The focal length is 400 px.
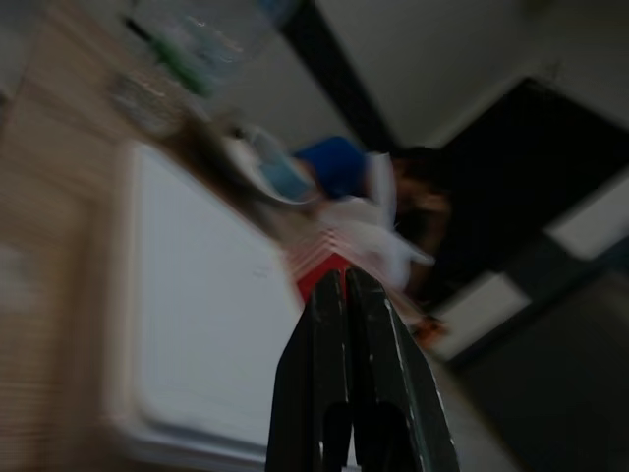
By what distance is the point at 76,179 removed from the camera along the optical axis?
0.889ft

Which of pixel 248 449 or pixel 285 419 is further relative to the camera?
pixel 248 449

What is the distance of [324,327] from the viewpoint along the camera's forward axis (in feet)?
0.266

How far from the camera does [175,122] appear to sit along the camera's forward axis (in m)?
0.443

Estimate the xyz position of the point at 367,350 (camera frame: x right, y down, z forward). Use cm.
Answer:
(0.9, 2.3, 7.6)

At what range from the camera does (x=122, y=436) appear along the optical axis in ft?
0.364

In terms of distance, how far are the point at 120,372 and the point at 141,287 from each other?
0.043 meters

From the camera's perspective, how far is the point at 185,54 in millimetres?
391

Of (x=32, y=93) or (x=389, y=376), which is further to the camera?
(x=32, y=93)

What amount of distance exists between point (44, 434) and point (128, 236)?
0.080 metres

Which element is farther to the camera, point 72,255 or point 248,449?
point 72,255

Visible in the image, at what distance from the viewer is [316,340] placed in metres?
0.078

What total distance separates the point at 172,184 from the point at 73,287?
9.0cm

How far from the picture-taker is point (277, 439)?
0.216 feet

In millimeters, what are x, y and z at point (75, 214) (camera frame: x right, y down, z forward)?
(-151, -10, 240)

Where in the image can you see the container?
(198, 306)

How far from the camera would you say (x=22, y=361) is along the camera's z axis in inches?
5.77

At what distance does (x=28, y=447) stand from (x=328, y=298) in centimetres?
11.7
